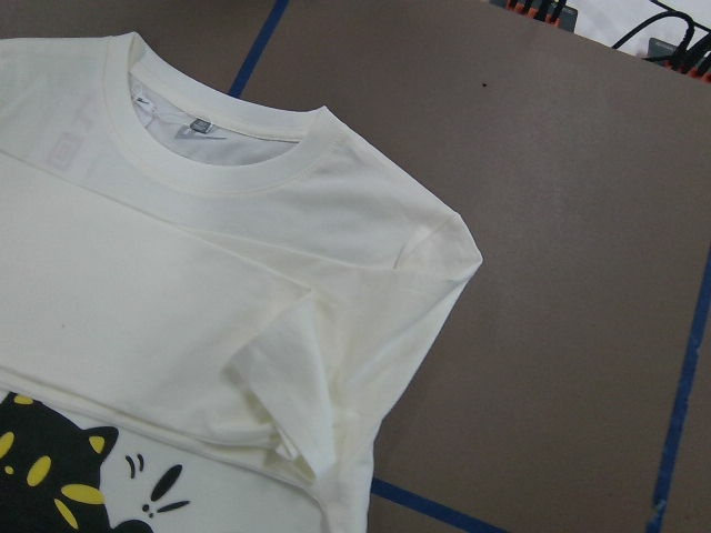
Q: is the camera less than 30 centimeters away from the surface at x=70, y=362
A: Nope
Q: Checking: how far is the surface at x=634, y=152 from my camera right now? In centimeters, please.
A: About 41.9 centimeters
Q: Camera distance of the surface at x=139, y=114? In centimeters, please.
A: About 40.7 centimeters
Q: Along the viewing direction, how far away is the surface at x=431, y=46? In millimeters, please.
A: About 435 millimeters
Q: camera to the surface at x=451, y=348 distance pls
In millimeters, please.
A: About 374 millimeters
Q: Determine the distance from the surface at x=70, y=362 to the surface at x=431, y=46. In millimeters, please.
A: About 372 millimeters
